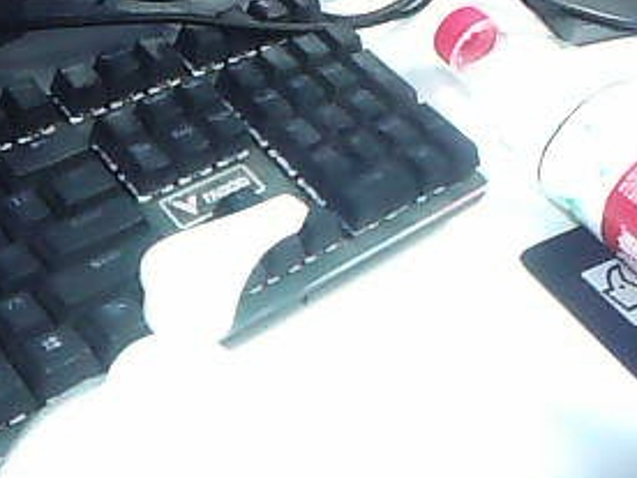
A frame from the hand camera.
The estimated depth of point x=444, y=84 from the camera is 55.2 cm.
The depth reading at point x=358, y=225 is 41.2 cm.
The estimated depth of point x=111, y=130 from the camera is 40.5 cm.
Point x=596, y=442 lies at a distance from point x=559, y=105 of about 21.3 cm.
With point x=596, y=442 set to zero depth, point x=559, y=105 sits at 15.3 cm.
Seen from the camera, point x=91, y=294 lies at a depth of 35.6 cm.
